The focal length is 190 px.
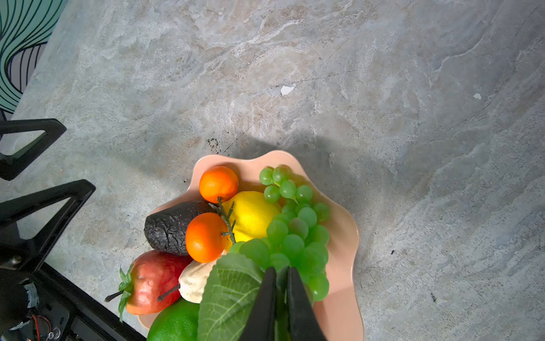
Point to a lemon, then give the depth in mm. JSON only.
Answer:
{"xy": [253, 215], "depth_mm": 200}

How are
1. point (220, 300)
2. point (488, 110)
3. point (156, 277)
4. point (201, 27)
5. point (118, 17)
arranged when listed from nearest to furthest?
point (220, 300), point (156, 277), point (488, 110), point (201, 27), point (118, 17)

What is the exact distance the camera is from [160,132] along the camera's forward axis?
327 mm

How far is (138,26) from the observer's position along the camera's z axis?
0.37 m

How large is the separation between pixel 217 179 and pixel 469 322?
0.32 m

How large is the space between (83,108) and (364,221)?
1.750 feet

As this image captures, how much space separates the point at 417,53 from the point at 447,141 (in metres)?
0.12

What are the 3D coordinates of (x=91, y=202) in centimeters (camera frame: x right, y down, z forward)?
(-33.0, 5.7, 33.4)

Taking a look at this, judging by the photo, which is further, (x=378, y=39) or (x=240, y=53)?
(x=240, y=53)

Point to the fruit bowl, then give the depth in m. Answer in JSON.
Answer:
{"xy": [345, 236], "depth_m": 0.193}

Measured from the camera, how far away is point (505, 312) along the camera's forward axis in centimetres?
20.6

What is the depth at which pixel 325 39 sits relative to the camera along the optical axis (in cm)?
29.3

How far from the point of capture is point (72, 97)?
38.0cm

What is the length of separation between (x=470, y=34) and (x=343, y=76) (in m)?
0.17

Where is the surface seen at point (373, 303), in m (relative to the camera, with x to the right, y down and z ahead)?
(0.112, 0.153, 0.231)

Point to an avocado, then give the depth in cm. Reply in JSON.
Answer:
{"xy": [168, 230], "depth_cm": 19.4}

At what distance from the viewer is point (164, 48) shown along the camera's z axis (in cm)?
35.3

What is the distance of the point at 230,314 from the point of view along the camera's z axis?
94 millimetres

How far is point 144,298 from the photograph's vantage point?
0.614 ft

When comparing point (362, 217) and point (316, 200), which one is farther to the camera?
point (362, 217)
